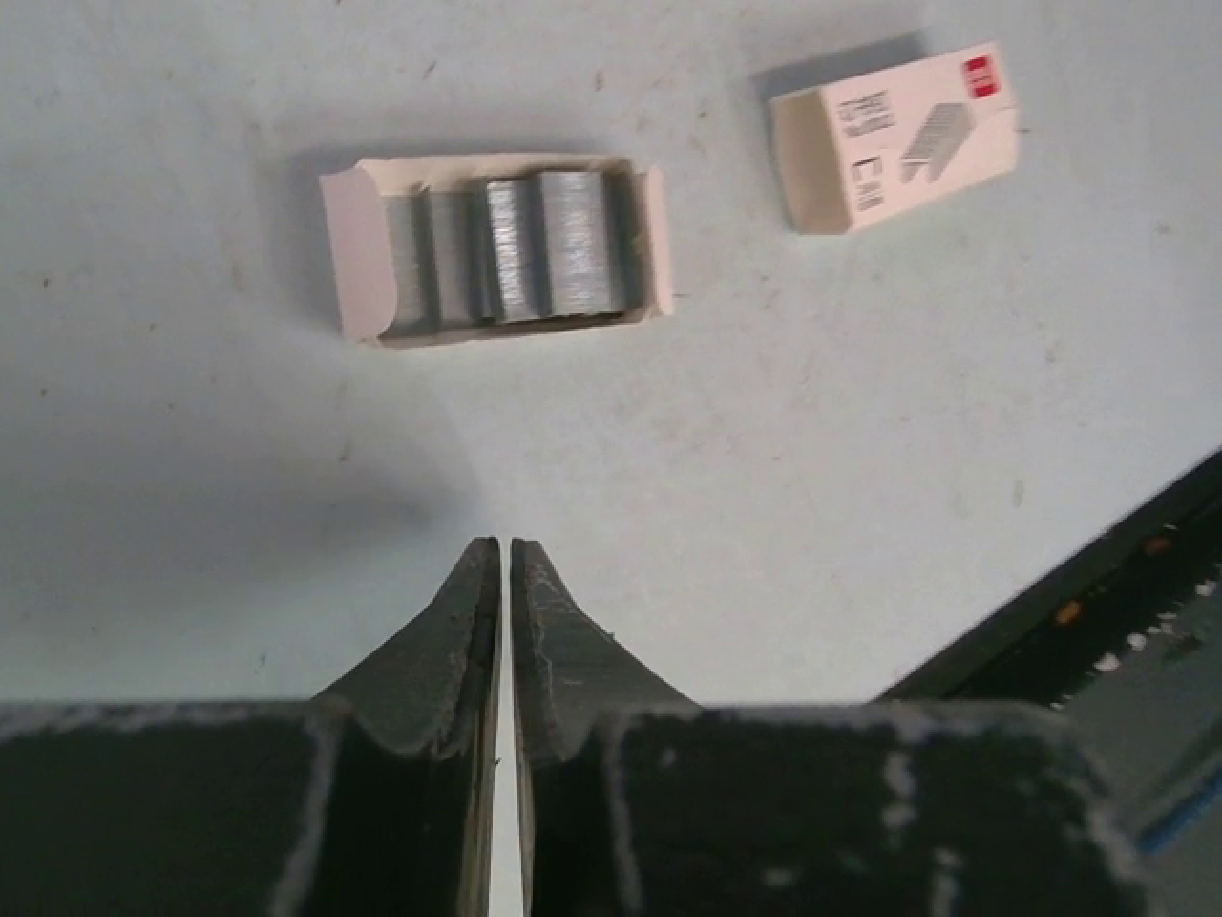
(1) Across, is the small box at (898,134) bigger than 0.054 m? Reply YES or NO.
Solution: NO.
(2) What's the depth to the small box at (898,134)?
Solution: Approx. 17.3 cm.
